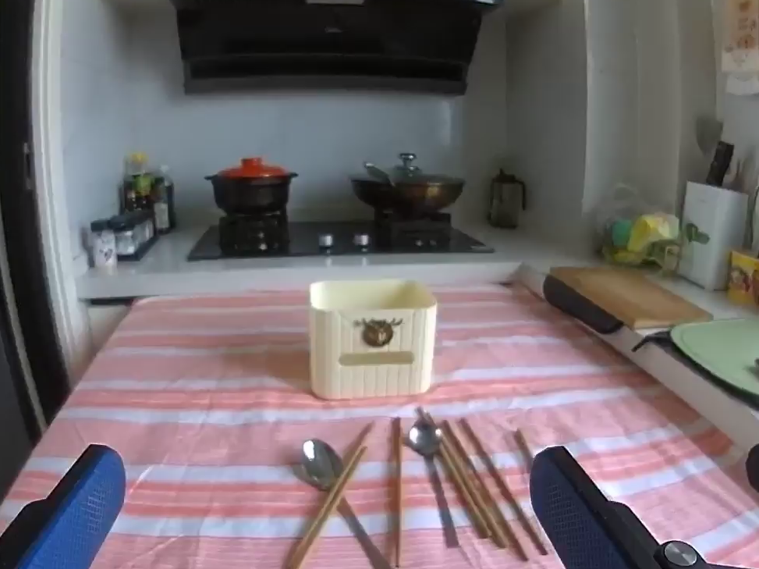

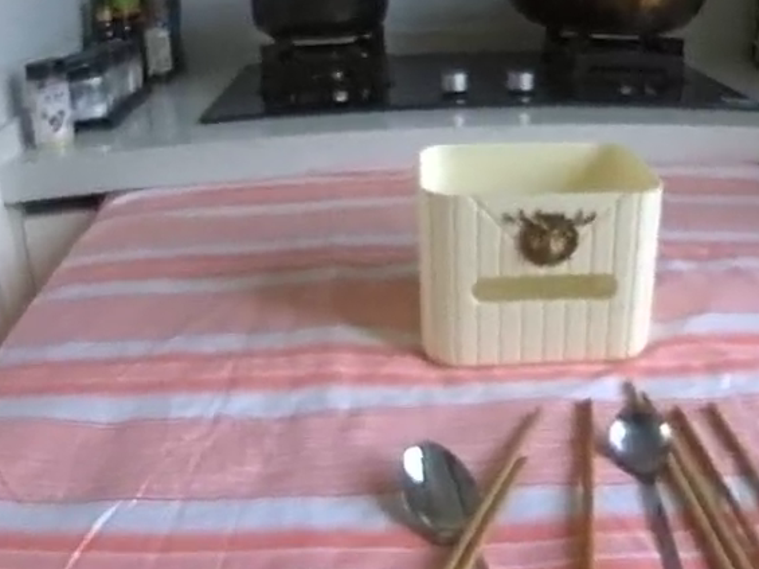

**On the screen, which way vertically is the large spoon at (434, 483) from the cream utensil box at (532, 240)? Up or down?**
down

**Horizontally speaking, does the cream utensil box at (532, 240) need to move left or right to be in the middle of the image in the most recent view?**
left

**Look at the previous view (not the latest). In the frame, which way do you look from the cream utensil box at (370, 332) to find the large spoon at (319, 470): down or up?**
down

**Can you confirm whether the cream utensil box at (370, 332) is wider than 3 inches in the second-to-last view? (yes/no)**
yes

